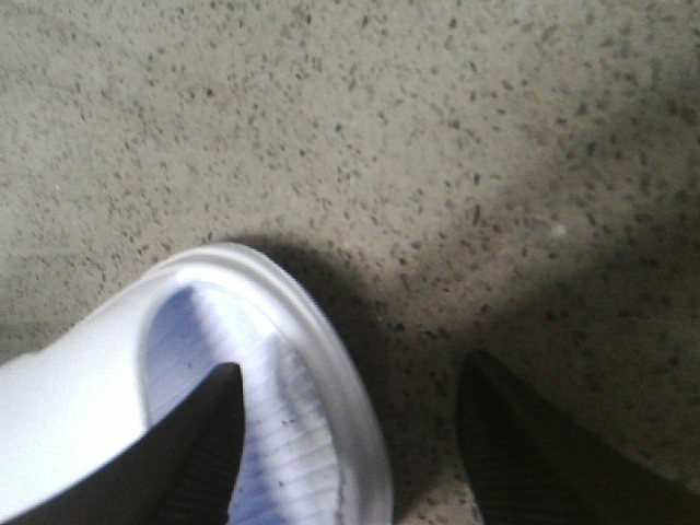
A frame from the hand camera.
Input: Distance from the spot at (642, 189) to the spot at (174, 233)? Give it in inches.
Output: About 5.7 in.
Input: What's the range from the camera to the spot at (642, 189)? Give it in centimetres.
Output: Somewhere near 11.0 cm.
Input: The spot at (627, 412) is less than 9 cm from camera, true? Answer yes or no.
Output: No.
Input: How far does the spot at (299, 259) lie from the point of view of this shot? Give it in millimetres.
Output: Roughly 158 mm.
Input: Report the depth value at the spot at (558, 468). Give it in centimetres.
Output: Depth: 7.2 cm.
